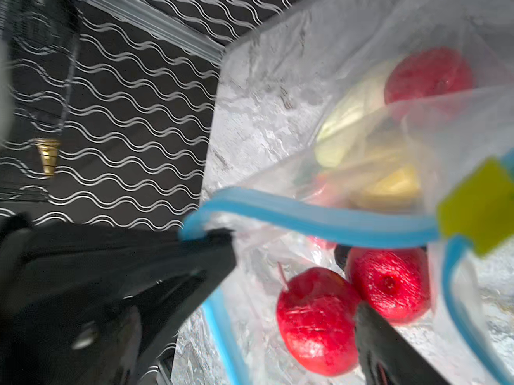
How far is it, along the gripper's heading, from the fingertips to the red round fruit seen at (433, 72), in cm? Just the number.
15.1
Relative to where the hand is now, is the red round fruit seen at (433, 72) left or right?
right
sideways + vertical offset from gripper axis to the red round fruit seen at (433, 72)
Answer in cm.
right by 14.8 / up by 6.2
